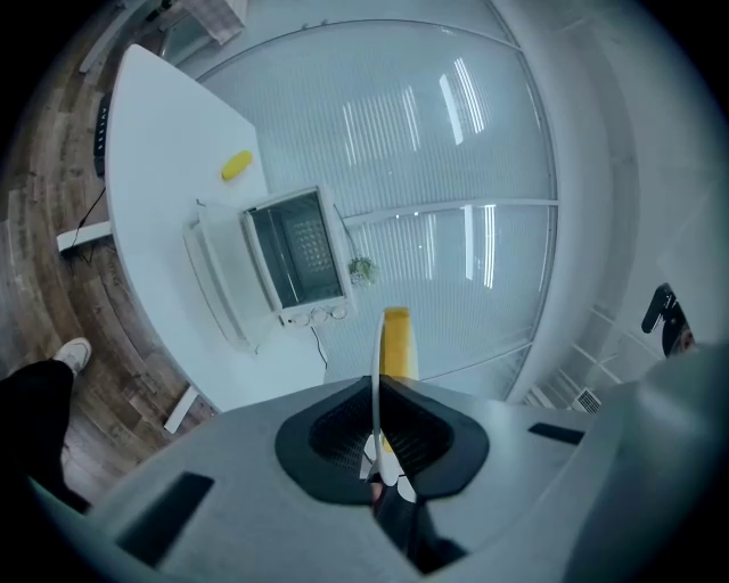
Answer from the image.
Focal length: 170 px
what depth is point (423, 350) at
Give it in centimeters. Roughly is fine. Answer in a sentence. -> The camera is 103 cm from point (423, 350).
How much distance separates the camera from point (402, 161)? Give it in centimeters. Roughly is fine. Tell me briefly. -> Depth: 63 cm.
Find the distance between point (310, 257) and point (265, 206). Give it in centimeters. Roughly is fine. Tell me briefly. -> Best guess: 32 cm.
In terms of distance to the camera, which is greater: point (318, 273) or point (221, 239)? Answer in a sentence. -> It's point (318, 273).
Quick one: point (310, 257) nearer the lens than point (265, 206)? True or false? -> false
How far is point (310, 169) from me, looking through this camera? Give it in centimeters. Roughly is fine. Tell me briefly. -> 61 cm.
